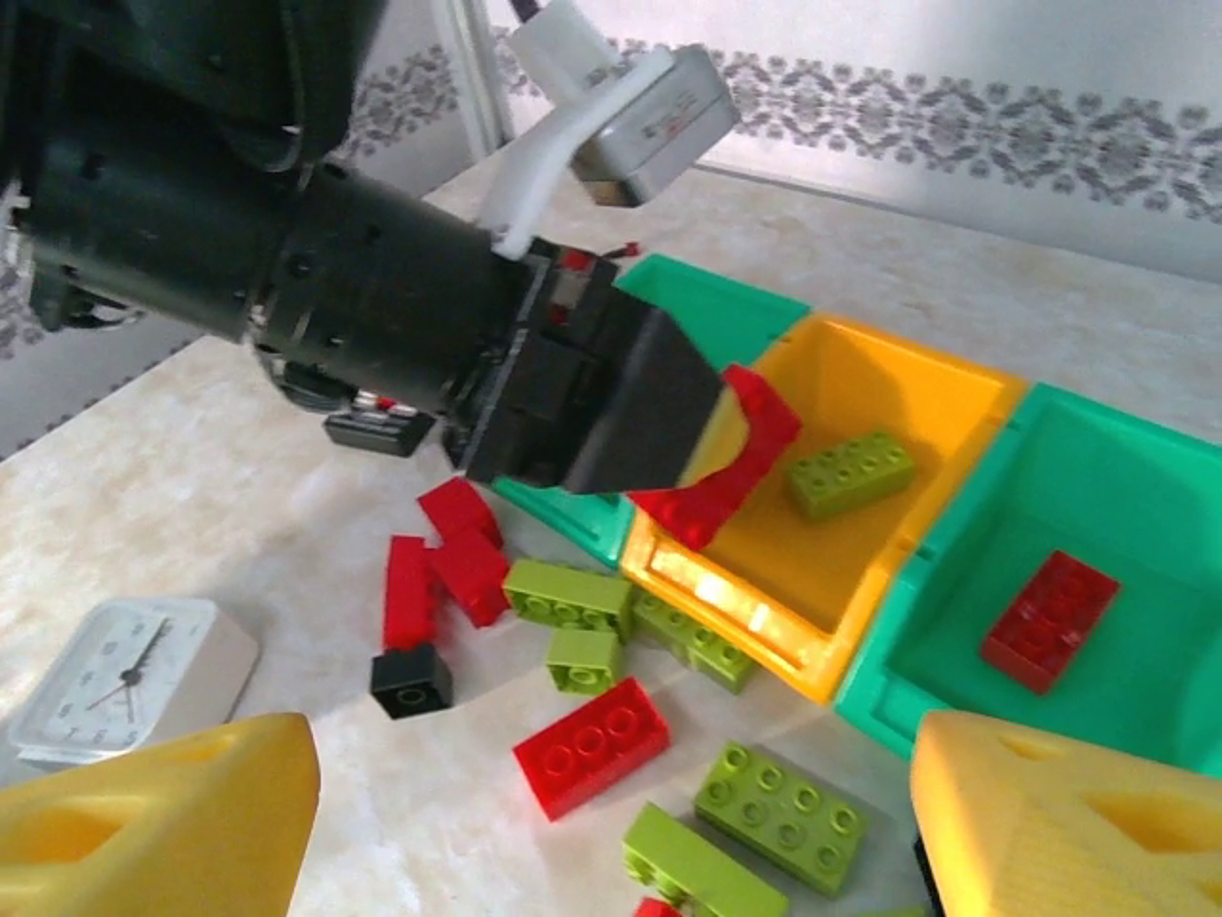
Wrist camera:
Looking at the picture, what's the actual width of the lime brick seen at x=787, y=816?
34mm
Now determine: the lime brick seen at x=787, y=816 or the yellow bin seen at x=791, y=587, which is farther from the camera?
The yellow bin
what is distance between the lime brick seen at x=787, y=816 and the yellow bin seen at x=791, y=587
121mm
What's your best estimate of how long the lime brick seen at x=787, y=816 is?
63mm
